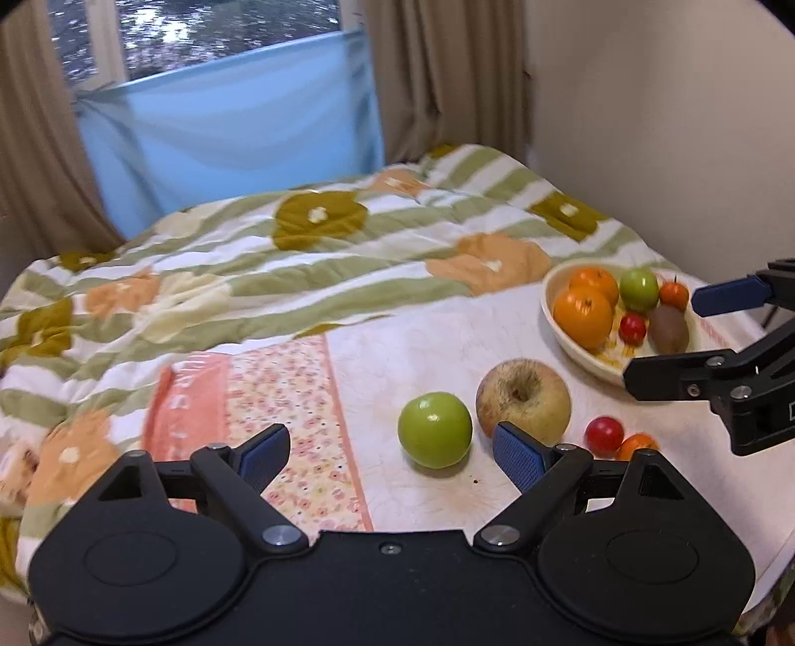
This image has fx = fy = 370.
[request] If you nudge a selection box from the kiwi to the green apple near (435, 425) on this image using arrow keys, do you press left or right?
[reply] left
[request] To keep the kiwi from colliding with the large pale apple near (525, 393), which sideways direction in the image should it not be moved, right or left?
[reply] left
[request] Suppose the image is mirrored so that its top and bottom trade places. Is the large pale apple near (525, 393) then on the right or left side?
[reply] right
